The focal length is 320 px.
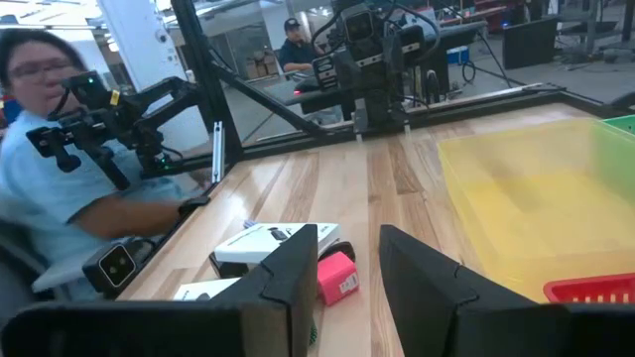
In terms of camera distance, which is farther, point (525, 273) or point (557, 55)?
point (557, 55)

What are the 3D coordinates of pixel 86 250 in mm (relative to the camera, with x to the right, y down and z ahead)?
(-536, 159, 735)

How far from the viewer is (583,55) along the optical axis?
11.723 ft

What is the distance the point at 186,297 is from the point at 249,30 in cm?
428.8

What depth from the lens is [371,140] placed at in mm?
715

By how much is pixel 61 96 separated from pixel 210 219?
52.2 centimetres

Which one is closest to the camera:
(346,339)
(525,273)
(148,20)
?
(525,273)

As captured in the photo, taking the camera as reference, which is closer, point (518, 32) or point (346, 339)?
point (346, 339)

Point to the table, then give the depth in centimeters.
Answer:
(288, 198), 54.8 centimeters

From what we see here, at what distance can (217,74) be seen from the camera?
727mm

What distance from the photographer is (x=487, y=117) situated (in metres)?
0.680

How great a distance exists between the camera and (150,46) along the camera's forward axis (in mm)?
3393

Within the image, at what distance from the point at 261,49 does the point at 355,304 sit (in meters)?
4.246

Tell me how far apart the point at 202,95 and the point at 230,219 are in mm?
362

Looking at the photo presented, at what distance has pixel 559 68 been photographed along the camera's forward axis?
3593 millimetres

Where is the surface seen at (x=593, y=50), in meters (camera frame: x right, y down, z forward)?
(3.079, -1.476, 3.575)

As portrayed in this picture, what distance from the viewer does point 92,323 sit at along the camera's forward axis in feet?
0.117

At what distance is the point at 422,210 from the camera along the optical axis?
424 millimetres
